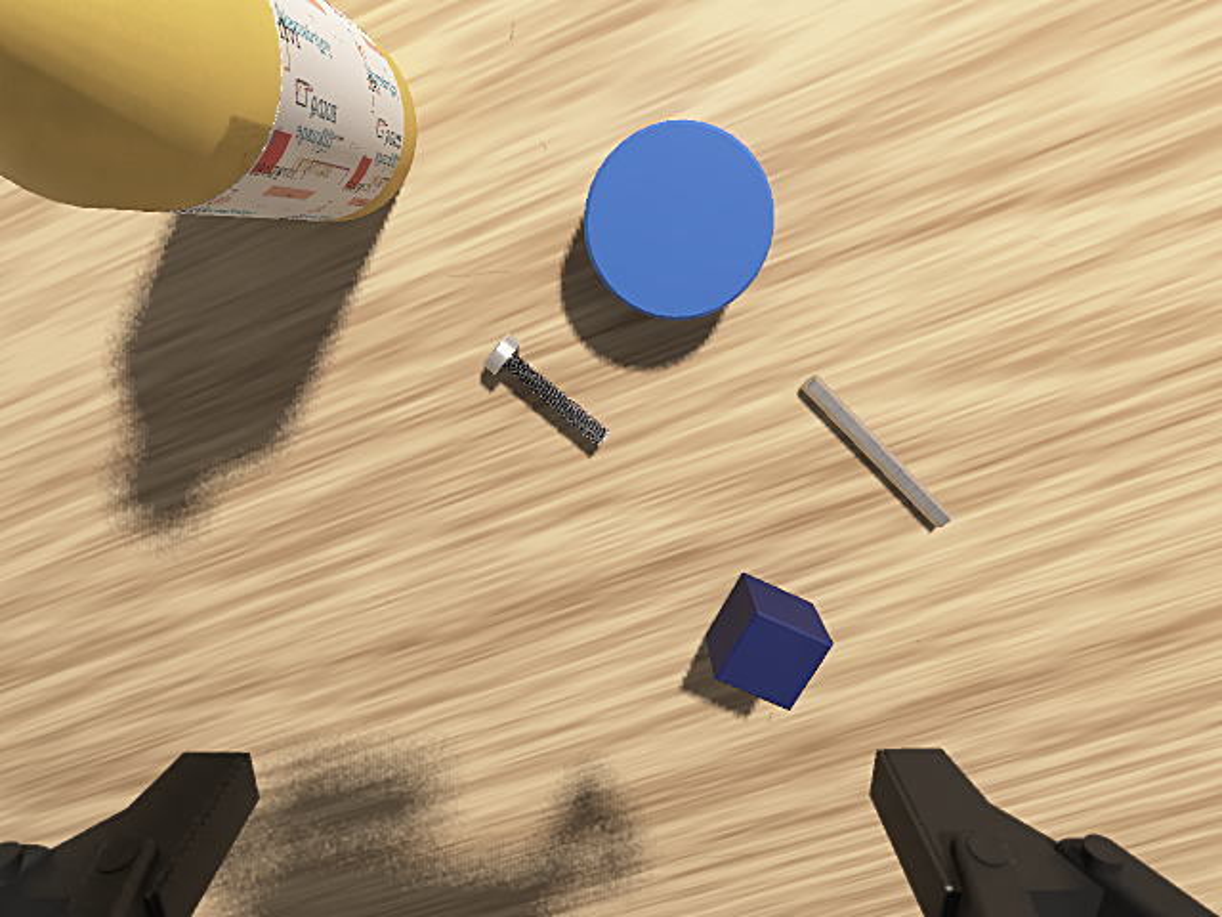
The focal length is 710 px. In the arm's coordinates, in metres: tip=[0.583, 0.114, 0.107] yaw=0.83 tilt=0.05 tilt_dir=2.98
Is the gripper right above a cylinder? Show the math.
Cylinder: pixel (678, 220)
Where the gripper would land: (599, 460)
Offset right in the picture ≈ 0.026 m
Offset up in the picture ≈ 0.086 m
Picture right, in the arm's axes = (cos(yaw), sin(yaw)) = (cos(0.83), sin(0.83)) = (0.675, 0.738)
Picture up, in the arm's axes = (-sin(yaw), cos(yaw)) = (-0.738, 0.675)
Move = offset right × picture right + offset up × picture up = 0.026 × (0.675, 0.738) + 0.086 × (-0.738, 0.675) = (-0.046, 0.077) m
Goal = tip + move = (0.583, 0.114) + (-0.046, 0.077) = (0.537, 0.191) m
Length of the move = √((-0.046)² + 0.077²) = 0.090 m
Lined up (within 0.02 m)? 0.090 ≥ 0.02, so no
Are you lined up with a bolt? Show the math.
Bolt: pixel (545, 388)
Where the gripper would land: (599, 460)
Offset right in the picture ≈ -0.019 m
Offset up in the picture ≈ 0.030 m
Picture right, in the arm's axes = (cos(yaw), sin(yaw)) = (cos(0.83), sin(0.83)) = (0.675, 0.738)
Picture up, in the arm's axes = (-sin(yaw), cos(yaw)) = (-0.738, 0.675)
Move = offset right × picture right + offset up × picture up = -0.019 × (0.675, 0.738) + 0.030 × (-0.738, 0.675) = (-0.035, 0.006) m
Goal = tip + move = (0.583, 0.114) + (-0.035, 0.006) = (0.548, 0.120) m
Length of the move = √((-0.035)² + 0.006²) = 0.036 m
Lined up (within 0.02 m)? 0.036 ≥ 0.02, so no
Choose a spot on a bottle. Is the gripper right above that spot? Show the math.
Bottle: pixel (201, 107)
Where the gripper would land: (599, 460)
Offset right in the picture ≈ -0.068 m
Offset up in the picture ≈ 0.104 m
Picture right, in the arm's axes = (cos(yaw), sin(yaw)) = (cos(0.83), sin(0.83)) = (0.675, 0.738)
Picture up, in the arm's axes = (-sin(yaw), cos(yaw)) = (-0.738, 0.675)
Move = offset right × picture right + offset up × picture up = -0.068 × (0.675, 0.738) + 0.104 × (-0.738, 0.675) = (-0.123, 0.020) m
Goal = tip + move = (0.583, 0.114) + (-0.123, 0.020) = (0.460, 0.134) m
Length of the move = √((-0.123)² + 0.020²) = 0.125 m
Lined up (within 0.02 m)? 0.125 ≥ 0.02, so no
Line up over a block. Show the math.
Block: pixel (766, 642)
Where the gripper would land: (599, 460)
Offset right in the picture ≈ 0.062 m
Offset up in the picture ≈ -0.060 m
Picture right, in the arm's axes = (cos(yaw), sin(yaw)) = (cos(0.83), sin(0.83)) = (0.675, 0.738)
Picture up, in the arm's axes = (-sin(yaw), cos(yaw)) = (-0.738, 0.675)
Move = offset right × picture right + offset up × picture up = 0.062 × (0.675, 0.738) + (-0.060) × (-0.738, 0.675) = (0.086, 0.005) m
Goal = tip + move = (0.583, 0.114) + (0.086, 0.005) = (0.669, 0.119) m
Length of the move = √(0.086² + 0.005²) = 0.086 m
Lined up to begin with (within 0.02 m)? 0.086 ≥ 0.02, so no
